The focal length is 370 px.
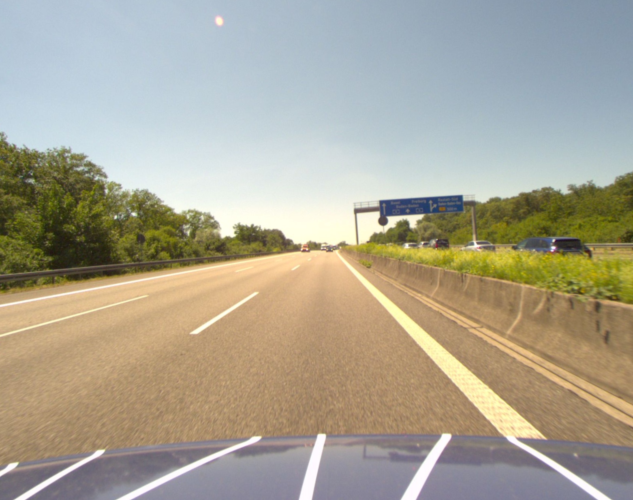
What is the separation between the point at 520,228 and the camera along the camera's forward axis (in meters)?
48.6

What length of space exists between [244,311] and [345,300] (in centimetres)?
301

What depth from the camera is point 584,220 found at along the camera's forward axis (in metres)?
41.5

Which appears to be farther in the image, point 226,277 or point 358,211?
point 358,211

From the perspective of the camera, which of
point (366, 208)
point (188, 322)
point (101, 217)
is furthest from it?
point (366, 208)

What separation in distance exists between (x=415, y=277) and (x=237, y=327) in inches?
262

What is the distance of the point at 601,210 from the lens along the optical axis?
1749 inches

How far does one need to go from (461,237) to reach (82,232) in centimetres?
6359

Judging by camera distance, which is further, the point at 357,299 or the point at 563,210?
the point at 563,210

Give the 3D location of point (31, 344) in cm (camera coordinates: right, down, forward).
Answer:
(-528, 175, 694)

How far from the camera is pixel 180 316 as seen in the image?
930cm

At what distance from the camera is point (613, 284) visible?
4.93 meters

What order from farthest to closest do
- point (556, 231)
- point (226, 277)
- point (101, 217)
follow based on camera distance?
point (556, 231)
point (101, 217)
point (226, 277)

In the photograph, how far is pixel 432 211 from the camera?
195 feet

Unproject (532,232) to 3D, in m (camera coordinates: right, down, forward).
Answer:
(27.49, -2.18, 46.25)

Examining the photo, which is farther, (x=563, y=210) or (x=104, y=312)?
(x=563, y=210)

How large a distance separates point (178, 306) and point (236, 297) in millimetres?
2126

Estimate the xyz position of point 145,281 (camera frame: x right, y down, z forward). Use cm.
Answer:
(-909, 169, 1995)

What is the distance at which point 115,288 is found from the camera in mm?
16792

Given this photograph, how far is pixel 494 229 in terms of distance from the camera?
61.1 meters

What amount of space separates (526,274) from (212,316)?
6.82 m

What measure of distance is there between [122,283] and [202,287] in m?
6.41

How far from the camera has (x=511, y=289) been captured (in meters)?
6.07
